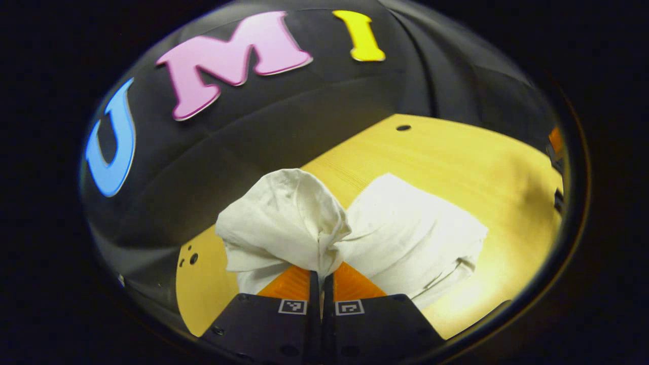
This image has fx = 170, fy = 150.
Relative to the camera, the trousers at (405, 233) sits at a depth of 18.3 cm.
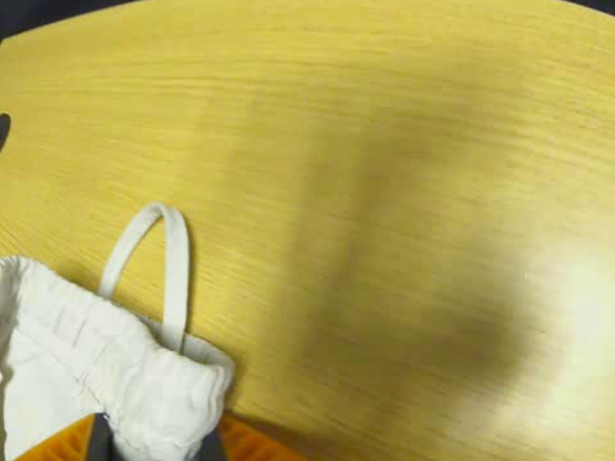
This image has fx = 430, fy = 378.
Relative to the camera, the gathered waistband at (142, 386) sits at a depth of 11.1 cm.
